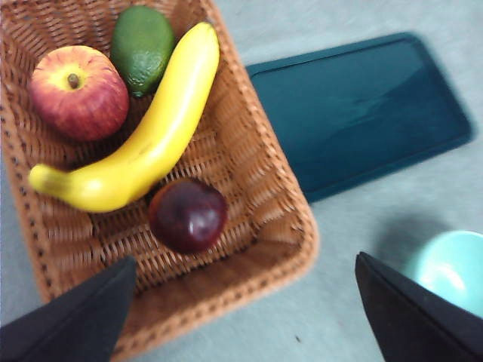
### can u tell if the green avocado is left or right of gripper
Left

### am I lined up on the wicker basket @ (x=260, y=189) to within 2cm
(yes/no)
No

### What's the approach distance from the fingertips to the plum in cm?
11.9cm

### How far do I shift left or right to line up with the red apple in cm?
Left: 12.5cm

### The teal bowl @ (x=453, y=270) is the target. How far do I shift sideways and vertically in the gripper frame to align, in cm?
Right: 21.4cm; down: 14.2cm

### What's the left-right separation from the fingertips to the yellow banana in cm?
Left: 8.5cm

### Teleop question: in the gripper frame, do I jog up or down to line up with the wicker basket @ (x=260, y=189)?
Down

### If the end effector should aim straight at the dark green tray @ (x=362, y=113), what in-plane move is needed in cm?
Right: 13.0cm; up: 0.7cm

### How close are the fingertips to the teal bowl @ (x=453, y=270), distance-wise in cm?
32.5cm

